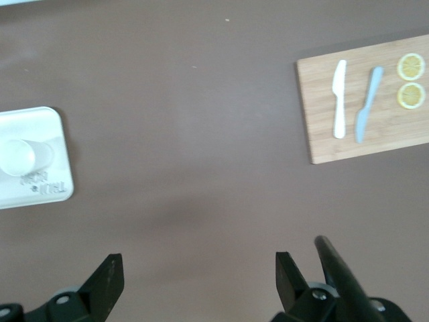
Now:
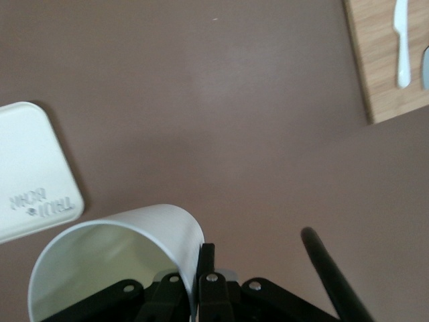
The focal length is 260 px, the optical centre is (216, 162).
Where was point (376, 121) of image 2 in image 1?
[315, 162]
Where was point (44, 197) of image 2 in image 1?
[46, 179]
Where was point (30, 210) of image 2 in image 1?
[33, 187]
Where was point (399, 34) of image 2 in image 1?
[336, 96]
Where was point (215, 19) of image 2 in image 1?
[194, 66]
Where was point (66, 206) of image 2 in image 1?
[60, 188]
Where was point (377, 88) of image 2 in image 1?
[317, 136]
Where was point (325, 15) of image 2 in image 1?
[280, 74]
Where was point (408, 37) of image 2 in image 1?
[344, 100]
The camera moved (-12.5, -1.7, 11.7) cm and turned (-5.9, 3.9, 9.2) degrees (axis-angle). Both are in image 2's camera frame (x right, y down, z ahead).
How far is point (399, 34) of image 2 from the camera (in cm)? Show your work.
Match in image 1: (336, 96)
Lens distortion: small
Without the rotation = (336, 96) rotated by (5.9, -3.9, -9.2) degrees = (305, 52)
Shift in x = 305 - 399 = -94 px
Pixels from centre = 305 - 216 = 89 px
Depth = (focal length * move right - pixels from centre * move ahead) / shift = (260 * (-12.5) - 89 * 11.7) / (-94) = (-3250 - 1041.3) / (-94) = -4291.3 / (-94) = 45.7 cm
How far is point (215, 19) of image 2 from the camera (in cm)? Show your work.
Match in image 1: (194, 66)
Lens distortion: small
Without the rotation = (194, 66) rotated by (5.9, -3.9, -9.2) degrees = (157, 40)
Shift in x = 157 - 215 = -58 px
Pixels from centre = 157 - 216 = -59 px
Depth = (focal length * move right - pixels from centre * move ahead) / shift = (260 * (-12.5) - (-59) * 11.7) / (-58) = (-3250 - (-690.3)) / (-58) = -2559.7 / (-58) = 44.1 cm
